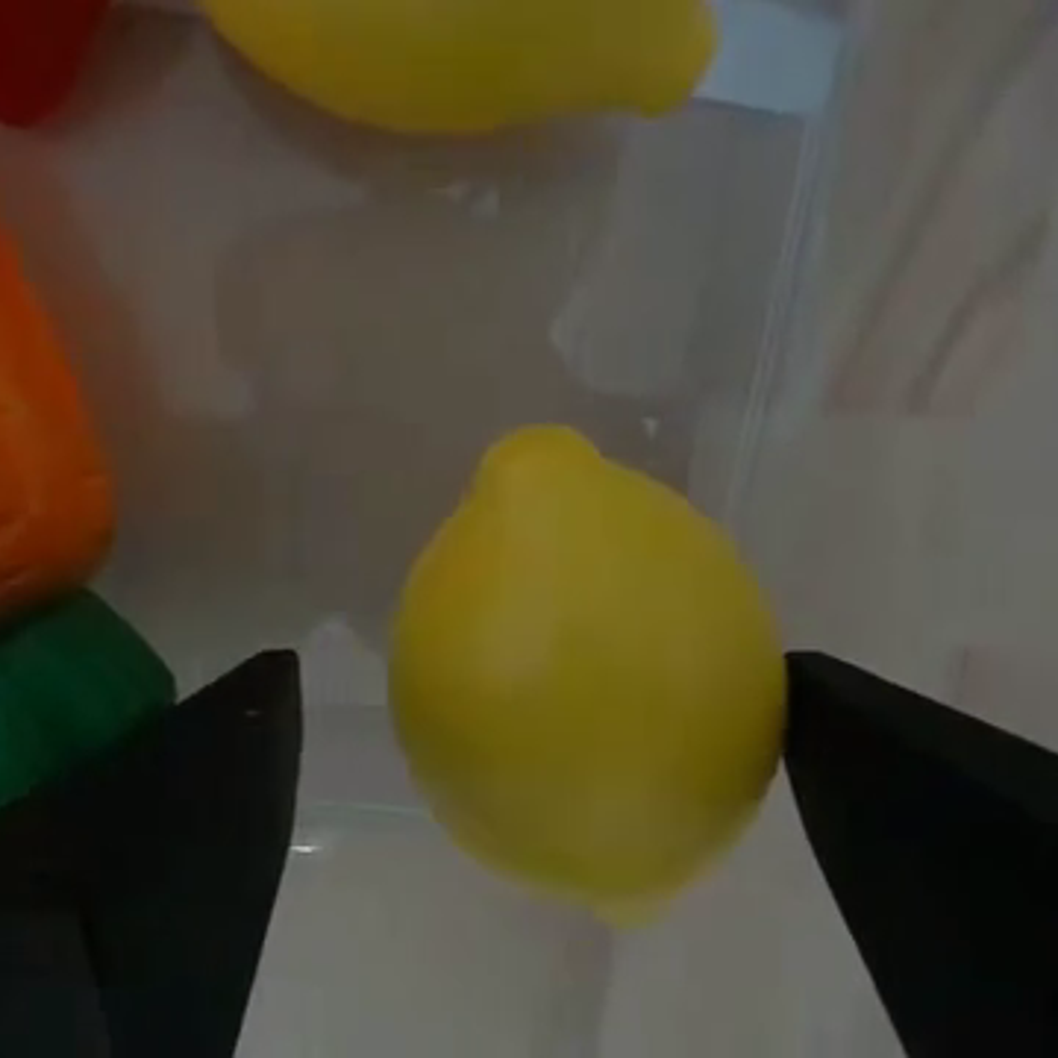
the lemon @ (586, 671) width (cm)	4.5
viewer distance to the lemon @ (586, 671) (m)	0.095
